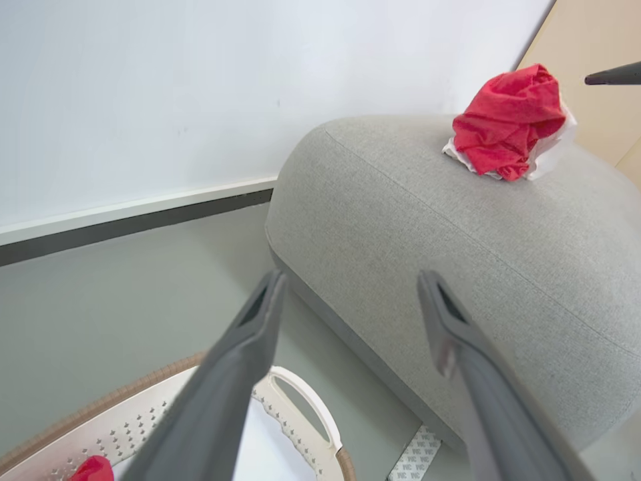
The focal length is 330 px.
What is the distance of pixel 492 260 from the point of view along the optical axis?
0.35m

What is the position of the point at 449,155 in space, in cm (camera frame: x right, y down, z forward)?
(18.4, -12.0, 45.5)

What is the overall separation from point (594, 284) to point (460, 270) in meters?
0.15

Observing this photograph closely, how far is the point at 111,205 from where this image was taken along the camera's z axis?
587mm

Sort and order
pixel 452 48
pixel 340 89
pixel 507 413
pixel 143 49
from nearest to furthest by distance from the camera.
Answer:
pixel 507 413 → pixel 143 49 → pixel 340 89 → pixel 452 48

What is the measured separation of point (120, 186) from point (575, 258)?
2.249 ft

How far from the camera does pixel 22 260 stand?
1.742 ft

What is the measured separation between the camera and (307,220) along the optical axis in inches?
19.29

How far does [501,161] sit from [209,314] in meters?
0.51

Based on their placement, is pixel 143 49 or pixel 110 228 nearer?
pixel 143 49

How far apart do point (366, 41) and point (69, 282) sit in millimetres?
756

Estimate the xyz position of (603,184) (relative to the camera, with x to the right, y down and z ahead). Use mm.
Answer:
(556, -111, 591)

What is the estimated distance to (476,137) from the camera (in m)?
0.42

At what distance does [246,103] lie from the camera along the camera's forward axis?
644 millimetres

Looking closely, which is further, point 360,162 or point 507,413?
point 360,162

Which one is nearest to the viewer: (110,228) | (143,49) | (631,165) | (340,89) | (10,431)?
(10,431)

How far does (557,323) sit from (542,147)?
229 mm

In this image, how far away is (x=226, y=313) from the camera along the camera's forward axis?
1.871 ft

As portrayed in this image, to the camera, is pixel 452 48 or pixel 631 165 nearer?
pixel 452 48

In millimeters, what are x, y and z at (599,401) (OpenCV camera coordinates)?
(291, 168, 302)

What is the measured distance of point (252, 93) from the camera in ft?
2.10

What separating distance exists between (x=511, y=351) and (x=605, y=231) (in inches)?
9.76

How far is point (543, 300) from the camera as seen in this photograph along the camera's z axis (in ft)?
1.07
